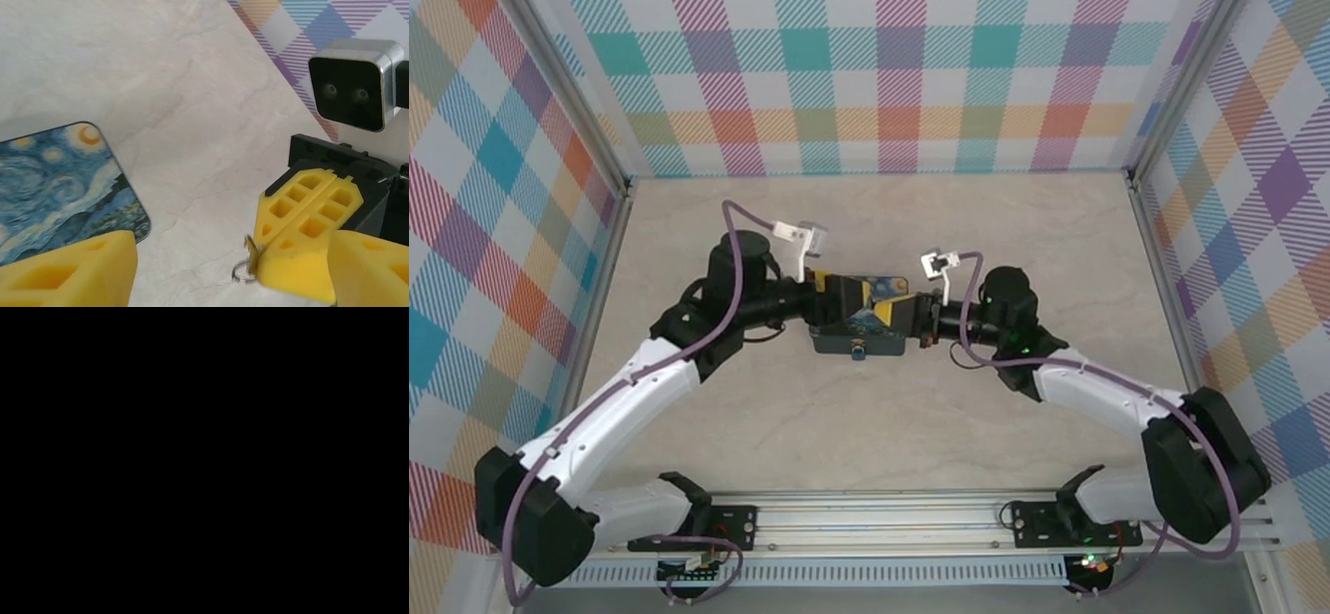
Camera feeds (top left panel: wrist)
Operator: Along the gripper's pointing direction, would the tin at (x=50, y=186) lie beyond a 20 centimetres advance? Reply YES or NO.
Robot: NO
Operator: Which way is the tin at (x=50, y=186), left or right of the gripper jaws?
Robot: left
